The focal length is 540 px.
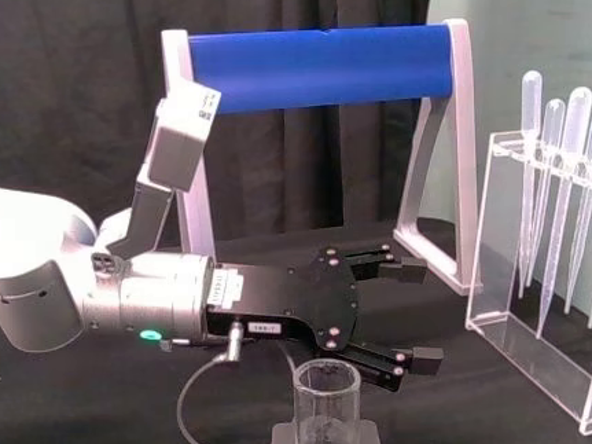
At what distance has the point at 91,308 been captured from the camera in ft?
1.084

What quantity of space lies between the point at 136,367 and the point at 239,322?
18.4 cm

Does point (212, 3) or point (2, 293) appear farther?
point (212, 3)

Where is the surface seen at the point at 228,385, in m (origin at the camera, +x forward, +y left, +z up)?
(0.446, 0.056, -0.137)

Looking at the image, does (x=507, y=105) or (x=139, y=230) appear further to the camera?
(x=507, y=105)

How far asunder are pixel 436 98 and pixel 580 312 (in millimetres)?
261

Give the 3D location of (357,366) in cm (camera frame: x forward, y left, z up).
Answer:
(32.0, -3.7, -8.6)

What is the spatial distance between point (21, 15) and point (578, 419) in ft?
3.791

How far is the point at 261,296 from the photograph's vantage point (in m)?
0.341

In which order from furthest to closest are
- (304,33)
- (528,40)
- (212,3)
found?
(212,3) > (528,40) > (304,33)

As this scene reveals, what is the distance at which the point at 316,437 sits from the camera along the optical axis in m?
0.141

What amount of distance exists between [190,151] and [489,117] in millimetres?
991

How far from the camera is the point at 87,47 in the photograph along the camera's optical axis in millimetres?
1100

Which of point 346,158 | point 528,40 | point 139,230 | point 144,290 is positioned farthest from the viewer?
point 528,40

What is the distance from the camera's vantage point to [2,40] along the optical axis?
1092 millimetres

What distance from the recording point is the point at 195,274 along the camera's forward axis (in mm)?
337

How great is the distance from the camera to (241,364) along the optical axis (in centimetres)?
47.2

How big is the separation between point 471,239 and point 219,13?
2.416 feet

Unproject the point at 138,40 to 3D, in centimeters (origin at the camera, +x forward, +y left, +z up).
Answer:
(110.1, 31.8, 36.4)

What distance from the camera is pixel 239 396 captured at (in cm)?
43.3

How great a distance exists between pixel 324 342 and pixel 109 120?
3.193ft

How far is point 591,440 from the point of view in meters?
0.378

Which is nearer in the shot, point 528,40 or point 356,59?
point 356,59
